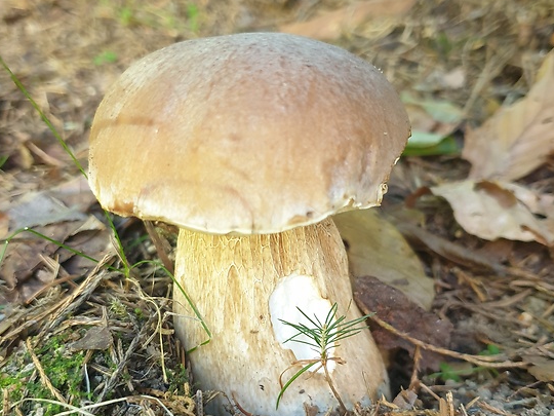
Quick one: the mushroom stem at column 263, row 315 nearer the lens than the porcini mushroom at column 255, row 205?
no

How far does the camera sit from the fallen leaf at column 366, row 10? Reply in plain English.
I'd estimate 44.9 cm.

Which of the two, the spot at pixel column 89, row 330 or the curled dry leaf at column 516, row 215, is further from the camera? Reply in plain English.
The curled dry leaf at column 516, row 215 is more distant.

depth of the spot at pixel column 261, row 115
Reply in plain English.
The spot at pixel column 261, row 115 sits about 21.0 cm away.

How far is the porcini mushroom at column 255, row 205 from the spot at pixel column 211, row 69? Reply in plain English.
4.3 cm or so.

